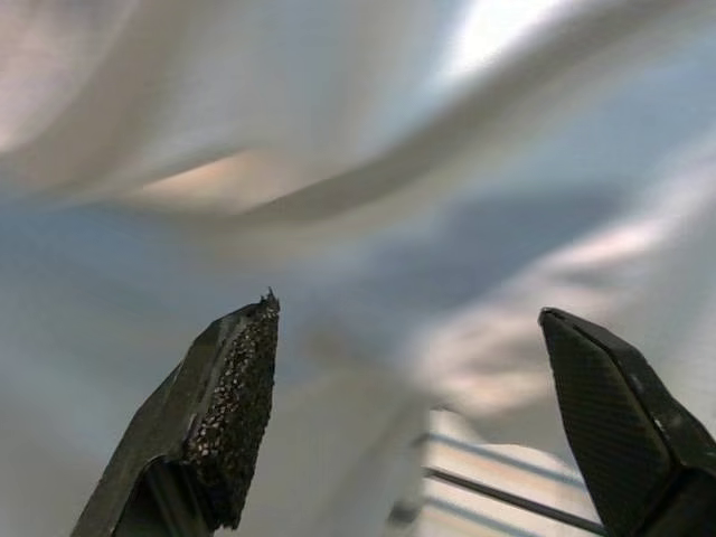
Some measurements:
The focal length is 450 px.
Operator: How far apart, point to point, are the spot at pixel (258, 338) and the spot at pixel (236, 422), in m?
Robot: 0.020 meters.
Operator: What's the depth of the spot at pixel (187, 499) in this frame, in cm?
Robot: 7.0 centimeters.
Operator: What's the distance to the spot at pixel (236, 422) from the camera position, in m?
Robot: 0.078 meters.
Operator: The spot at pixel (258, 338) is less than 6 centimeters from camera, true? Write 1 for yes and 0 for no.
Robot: 0
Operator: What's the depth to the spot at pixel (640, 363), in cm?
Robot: 8.3 centimeters.
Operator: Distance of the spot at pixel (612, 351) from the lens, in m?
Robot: 0.086 meters.
